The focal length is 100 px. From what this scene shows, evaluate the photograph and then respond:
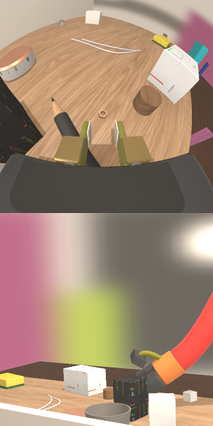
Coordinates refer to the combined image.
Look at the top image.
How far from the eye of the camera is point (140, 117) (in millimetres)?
136

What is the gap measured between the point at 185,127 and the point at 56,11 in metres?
0.702

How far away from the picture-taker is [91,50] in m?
0.205

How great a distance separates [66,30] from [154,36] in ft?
1.136

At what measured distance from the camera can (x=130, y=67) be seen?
0.193 metres

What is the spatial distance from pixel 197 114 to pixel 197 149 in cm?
77.5

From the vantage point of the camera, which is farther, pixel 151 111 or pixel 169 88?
pixel 169 88

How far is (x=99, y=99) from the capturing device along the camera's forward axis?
0.138 meters

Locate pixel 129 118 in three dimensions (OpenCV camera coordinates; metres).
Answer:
(0.030, 0.016, 0.131)

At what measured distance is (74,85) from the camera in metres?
0.144

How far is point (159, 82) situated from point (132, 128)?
0.104 metres

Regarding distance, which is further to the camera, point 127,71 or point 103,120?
point 127,71

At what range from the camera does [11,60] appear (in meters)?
0.108

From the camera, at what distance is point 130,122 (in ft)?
0.422

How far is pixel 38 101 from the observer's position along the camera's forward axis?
0.120 meters

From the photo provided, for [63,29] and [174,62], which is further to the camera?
[63,29]

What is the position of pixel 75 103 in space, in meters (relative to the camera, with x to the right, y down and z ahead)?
(-0.041, -0.004, 0.129)

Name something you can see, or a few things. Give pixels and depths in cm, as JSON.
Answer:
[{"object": "can", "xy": [16, 62], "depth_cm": 11.0}, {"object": "sponge", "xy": [162, 41], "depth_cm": 31.5}, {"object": "block", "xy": [93, 17], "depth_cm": 31.3}, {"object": "nut", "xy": [103, 112], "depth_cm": 12.7}, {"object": "cylinder", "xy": [147, 100], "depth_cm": 11.8}]
